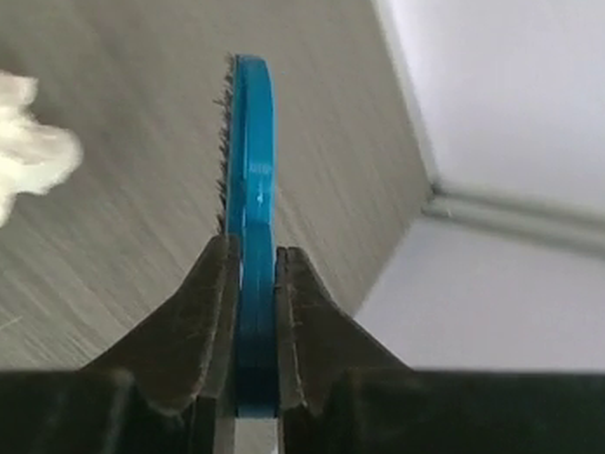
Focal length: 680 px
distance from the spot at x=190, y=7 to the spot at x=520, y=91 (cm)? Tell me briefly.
About 26.7 cm.
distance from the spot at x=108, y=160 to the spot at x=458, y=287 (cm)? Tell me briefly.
About 33.7 cm.
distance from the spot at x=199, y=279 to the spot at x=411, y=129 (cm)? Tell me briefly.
About 44.3 cm.
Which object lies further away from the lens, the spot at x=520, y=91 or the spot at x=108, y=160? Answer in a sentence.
The spot at x=520, y=91, it's more distant.
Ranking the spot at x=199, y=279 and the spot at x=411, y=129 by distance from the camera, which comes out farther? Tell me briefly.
Looks like the spot at x=411, y=129.
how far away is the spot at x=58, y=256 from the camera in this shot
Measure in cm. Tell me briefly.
Close to 29.9 cm.
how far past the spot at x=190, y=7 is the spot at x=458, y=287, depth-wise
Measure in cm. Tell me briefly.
Something like 22.9 cm.
